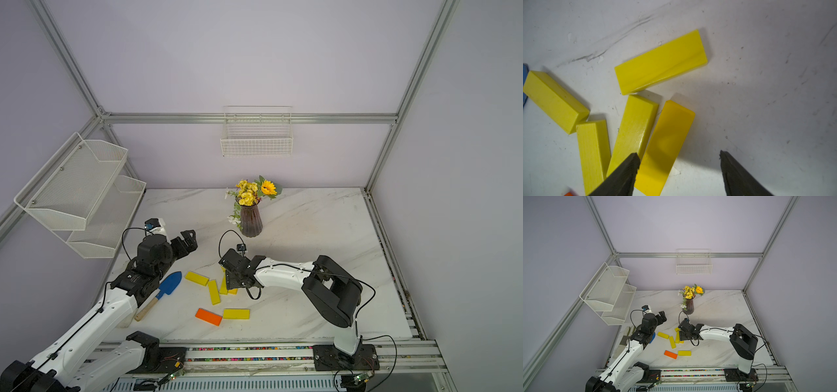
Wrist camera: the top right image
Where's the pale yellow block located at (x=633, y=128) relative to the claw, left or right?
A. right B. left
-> B
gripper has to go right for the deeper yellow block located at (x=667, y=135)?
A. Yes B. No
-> B
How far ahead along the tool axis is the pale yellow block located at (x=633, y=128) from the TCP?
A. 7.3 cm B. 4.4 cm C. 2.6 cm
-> C
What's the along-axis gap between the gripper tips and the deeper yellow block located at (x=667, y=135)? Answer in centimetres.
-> 1.5 cm
